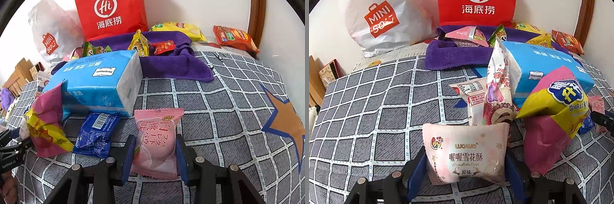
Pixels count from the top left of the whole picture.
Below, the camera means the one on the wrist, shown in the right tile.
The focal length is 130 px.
Tell me if the white packet located at [467, 154] would slide into a 70 mm opening without touching the sides. Write 1 for yes and 0 for no. 1
depth from camera for the white packet located at [467, 154]
A rough figure will do. Estimated at 89 mm.
